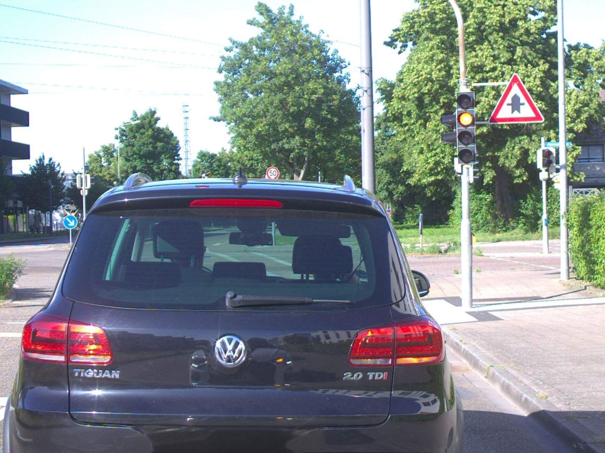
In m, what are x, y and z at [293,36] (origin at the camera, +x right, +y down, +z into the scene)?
(-0.46, -9.71, 66.42)

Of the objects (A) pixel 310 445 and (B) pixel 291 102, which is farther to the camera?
(B) pixel 291 102

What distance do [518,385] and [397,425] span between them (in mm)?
6360

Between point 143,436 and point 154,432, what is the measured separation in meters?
0.06

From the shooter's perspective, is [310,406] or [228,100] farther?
[228,100]

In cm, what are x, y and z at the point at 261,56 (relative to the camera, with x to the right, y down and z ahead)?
(-215, -889, 6800)

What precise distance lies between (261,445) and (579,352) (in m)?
8.86

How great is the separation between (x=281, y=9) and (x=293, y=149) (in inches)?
291

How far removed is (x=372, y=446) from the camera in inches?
184

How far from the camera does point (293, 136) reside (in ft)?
227

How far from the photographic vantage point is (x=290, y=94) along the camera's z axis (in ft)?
217

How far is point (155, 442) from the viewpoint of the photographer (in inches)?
183

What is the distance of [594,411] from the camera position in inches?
369

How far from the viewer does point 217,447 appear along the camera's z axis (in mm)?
4761

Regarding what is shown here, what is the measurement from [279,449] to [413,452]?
0.49 meters

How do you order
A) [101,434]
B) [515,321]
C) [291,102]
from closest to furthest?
[101,434] → [515,321] → [291,102]

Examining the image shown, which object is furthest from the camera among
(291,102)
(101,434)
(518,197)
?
(291,102)

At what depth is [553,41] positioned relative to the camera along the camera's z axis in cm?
5062

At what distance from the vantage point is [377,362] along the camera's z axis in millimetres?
4713

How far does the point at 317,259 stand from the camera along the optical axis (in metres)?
4.76

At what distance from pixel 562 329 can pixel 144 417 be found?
37.4ft

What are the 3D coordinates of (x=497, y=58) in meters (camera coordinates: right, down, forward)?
(7.31, -6.29, 48.64)
